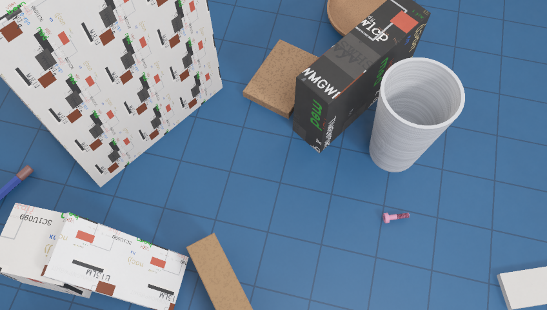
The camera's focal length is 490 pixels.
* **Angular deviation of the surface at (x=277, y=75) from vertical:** 90°
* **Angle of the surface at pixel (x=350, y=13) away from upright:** 90°
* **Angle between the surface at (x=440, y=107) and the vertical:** 5°
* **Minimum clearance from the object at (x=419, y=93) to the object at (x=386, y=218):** 4 cm
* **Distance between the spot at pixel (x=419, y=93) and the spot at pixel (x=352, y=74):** 7 cm
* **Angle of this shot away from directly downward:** 25°
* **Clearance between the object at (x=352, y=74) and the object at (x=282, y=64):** 1 cm
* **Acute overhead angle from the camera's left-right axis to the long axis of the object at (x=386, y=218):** 7°
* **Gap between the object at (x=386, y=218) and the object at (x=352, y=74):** 9 cm
